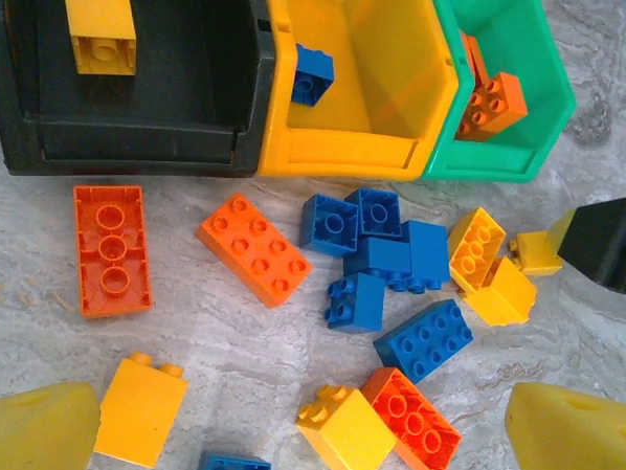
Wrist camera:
**Question:** Estimate the camera's range to the blue lego at pixel <313, 75>. Answer in mm. A rough figure will do. Return JSON.
**Answer:** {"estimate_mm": 269}

**Question:** Would the jaws have to travel up or down in the wrist-cam image to be aimed directly at the yellow brick at pixel <347, 432>? Return JSON.
**Answer:** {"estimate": "down"}

**Question:** Compute the distance from the fingertips to the yellow lego at pixel <101, 35>. Answer in mm. A rough figure will do. Return JSON.
**Answer:** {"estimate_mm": 216}

**Question:** How does the arm need to move the fingertips, in the gripper frame, to reach the red-orange brick at pixel <411, 423>, in mm? A rough figure will do. Return JSON. Use signs: + is right and down and forward.
**Answer:** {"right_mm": 68, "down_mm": 131, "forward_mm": 112}

**Question:** left/right distance from the fingertips to the blue lego at pixel <313, 75>
Answer in mm. A rough figure will do. Return JSON. Positive means right.
**Answer:** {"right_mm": 8}

**Question:** How deep is the yellow brick at pixel <347, 432> relative to the fingertips, in the gripper's pointing direction, in mm? A rough figure will do. Return JSON.
**Answer:** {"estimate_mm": 84}

**Question:** vertical gripper-frame offset to the blue lego at pixel <313, 75>, in mm? A rough figure will do. Return JSON. Use signs: + is down.
**Answer:** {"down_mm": -60}

